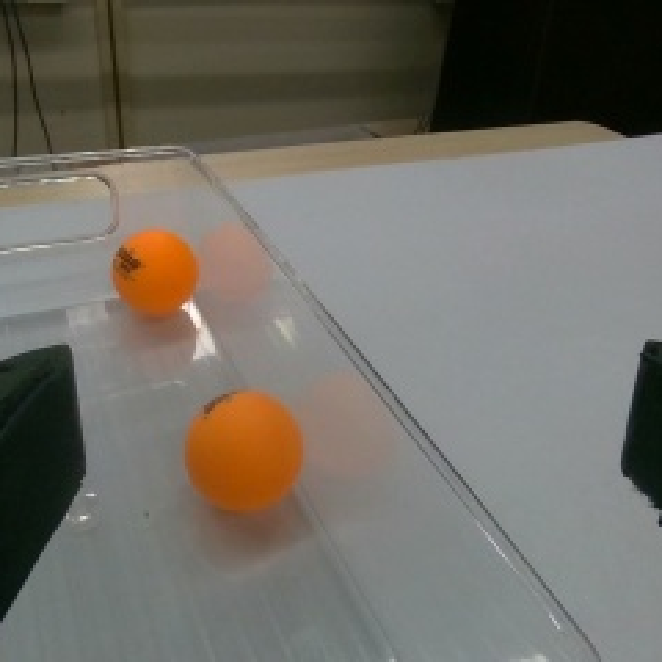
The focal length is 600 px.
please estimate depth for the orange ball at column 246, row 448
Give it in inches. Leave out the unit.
7.5
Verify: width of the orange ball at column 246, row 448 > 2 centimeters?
Yep.
